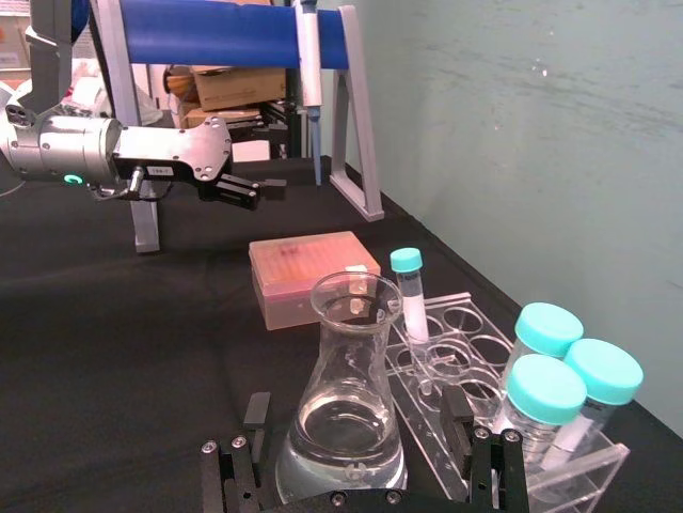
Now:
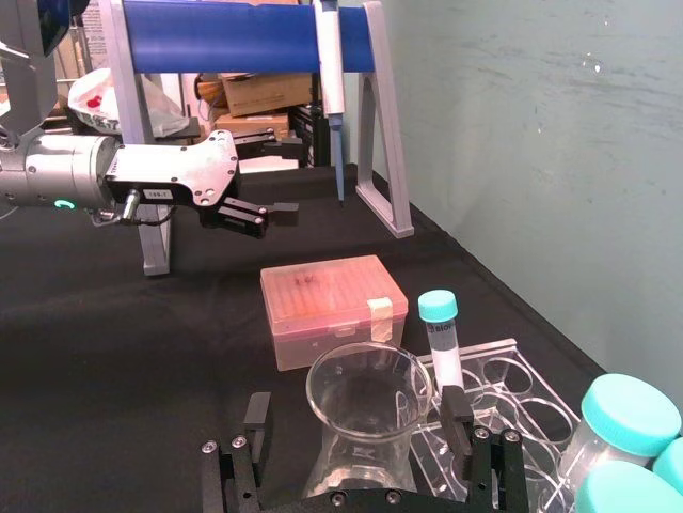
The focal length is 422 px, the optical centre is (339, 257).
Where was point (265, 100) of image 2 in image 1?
[236, 96]
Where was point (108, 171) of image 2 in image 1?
[115, 149]
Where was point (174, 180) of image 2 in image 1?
[175, 158]
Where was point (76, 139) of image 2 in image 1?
[85, 120]
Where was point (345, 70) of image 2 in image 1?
[322, 66]
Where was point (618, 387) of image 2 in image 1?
[541, 311]
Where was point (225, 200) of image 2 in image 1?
[222, 176]
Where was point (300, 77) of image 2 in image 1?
[272, 74]
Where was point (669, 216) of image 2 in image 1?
[604, 203]
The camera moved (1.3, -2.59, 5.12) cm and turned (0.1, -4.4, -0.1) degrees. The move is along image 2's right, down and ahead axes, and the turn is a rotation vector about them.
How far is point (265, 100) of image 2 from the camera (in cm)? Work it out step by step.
Same point in image 1: (236, 96)
Lens distortion: small
With the camera's turn undone = (236, 96) rotated by (-0.1, 4.4, 0.1) degrees = (270, 99)
Shift in x = 270 - 265 = 5 px, too small to triangulate
Depth ~ 178.9 cm
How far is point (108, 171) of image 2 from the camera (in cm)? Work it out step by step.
Same point in image 1: (115, 149)
Lens distortion: small
With the camera's turn undone = (115, 149) rotated by (-0.1, 4.4, 0.1) degrees = (155, 153)
Shift in x = 155 - 108 = 47 px
Pixels from centre = 155 - 339 = -184 px
Depth = (focal length * move right - pixels from centre * move ahead) / shift = (422 * 1.3 - (-184) * 5.12) / 47 = (548.6 - (-942.08)) / 47 = 1490.68 / 47 = 31.7 cm
